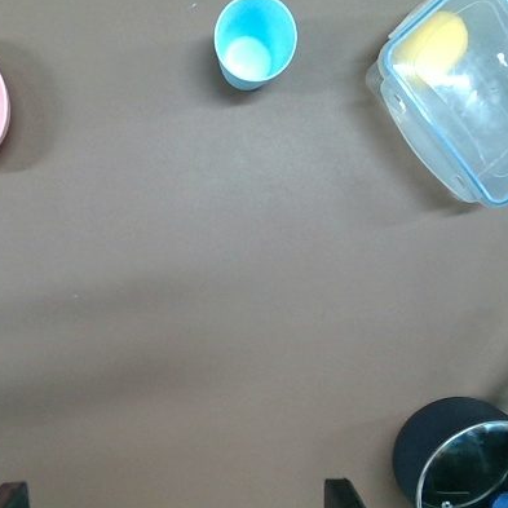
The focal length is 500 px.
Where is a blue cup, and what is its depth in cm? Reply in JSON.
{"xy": [256, 36], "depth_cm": 52.8}
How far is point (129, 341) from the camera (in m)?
0.592
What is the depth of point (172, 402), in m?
0.607
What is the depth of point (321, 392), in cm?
61.0
